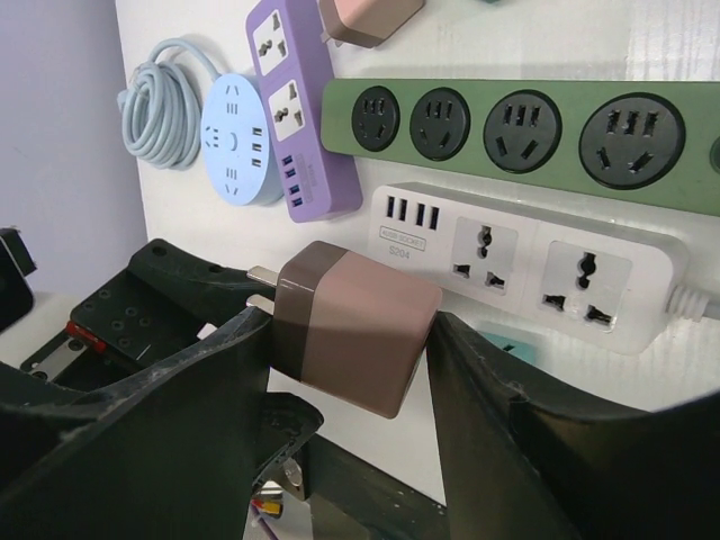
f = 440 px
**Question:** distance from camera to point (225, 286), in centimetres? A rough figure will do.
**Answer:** approximately 21 centimetres

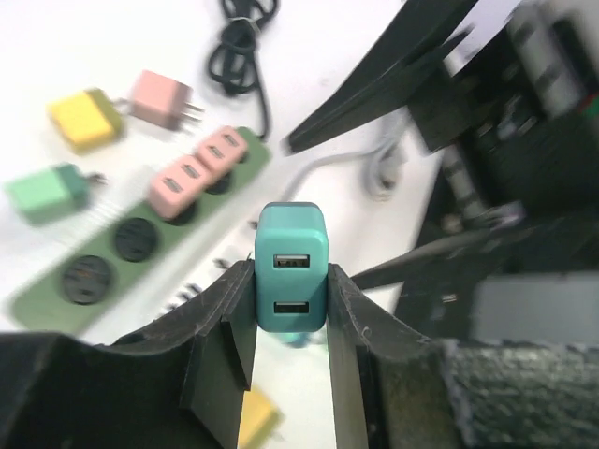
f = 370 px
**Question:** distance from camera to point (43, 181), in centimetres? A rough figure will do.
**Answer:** approximately 26 centimetres

